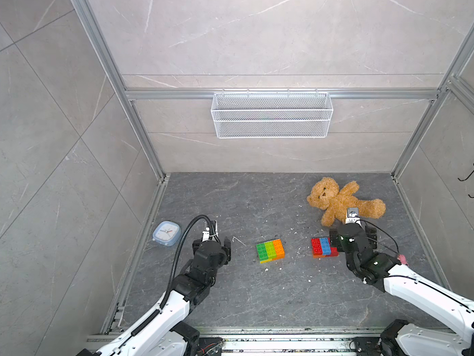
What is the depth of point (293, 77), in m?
0.90
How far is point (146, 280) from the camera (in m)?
0.90
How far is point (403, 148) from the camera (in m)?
1.16
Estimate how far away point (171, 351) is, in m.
0.59
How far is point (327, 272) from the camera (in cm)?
91.2
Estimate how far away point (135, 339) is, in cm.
46.5
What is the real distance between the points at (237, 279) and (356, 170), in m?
0.80
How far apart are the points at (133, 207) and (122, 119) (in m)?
0.35
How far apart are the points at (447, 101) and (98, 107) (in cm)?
124.6
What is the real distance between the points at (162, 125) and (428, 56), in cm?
104.0
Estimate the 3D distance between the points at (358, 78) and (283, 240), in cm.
67.1
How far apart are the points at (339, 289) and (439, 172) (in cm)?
62.7
